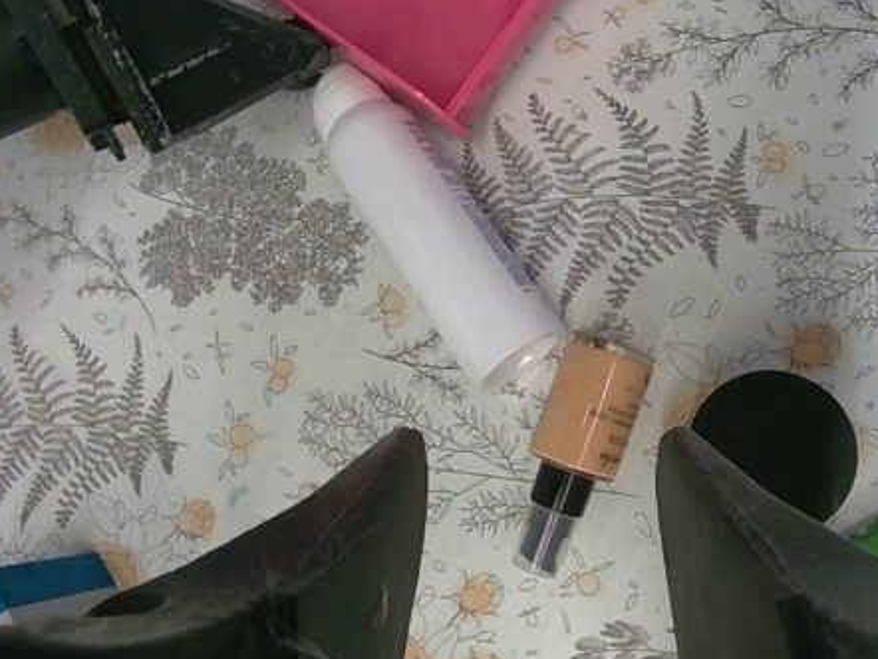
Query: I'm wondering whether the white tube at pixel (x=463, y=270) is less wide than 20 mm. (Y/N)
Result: N
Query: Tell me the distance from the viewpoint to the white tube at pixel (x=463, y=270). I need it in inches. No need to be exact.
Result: 14 in
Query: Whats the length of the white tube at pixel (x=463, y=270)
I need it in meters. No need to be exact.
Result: 0.16 m
